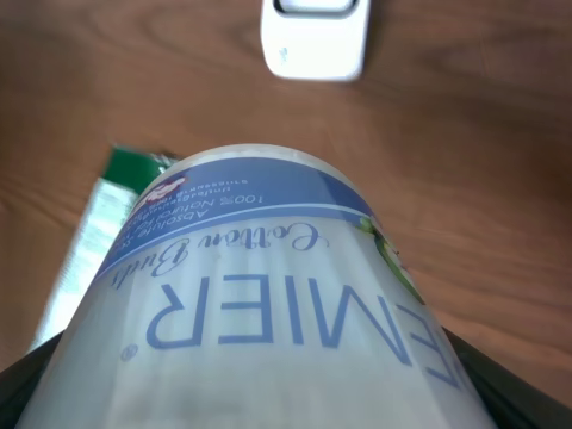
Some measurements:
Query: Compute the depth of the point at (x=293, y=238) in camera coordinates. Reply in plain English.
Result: As far as I can tell, the point at (x=293, y=238) is 6.6 cm from the camera.
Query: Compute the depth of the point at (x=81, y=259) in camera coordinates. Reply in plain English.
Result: As far as I can tell, the point at (x=81, y=259) is 37.2 cm from the camera.
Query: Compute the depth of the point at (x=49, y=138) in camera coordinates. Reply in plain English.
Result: As far as I can tell, the point at (x=49, y=138) is 41.3 cm from the camera.
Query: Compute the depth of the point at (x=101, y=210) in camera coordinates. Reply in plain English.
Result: As far as I can tell, the point at (x=101, y=210) is 38.1 cm from the camera.
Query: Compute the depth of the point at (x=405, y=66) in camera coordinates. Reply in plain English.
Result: As far as I can tell, the point at (x=405, y=66) is 37.4 cm from the camera.
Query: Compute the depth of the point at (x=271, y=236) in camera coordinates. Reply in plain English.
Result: As far as I can tell, the point at (x=271, y=236) is 6.6 cm from the camera.
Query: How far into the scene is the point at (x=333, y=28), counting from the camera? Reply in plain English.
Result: The z-distance from the camera to the point at (x=333, y=28) is 32.4 cm.
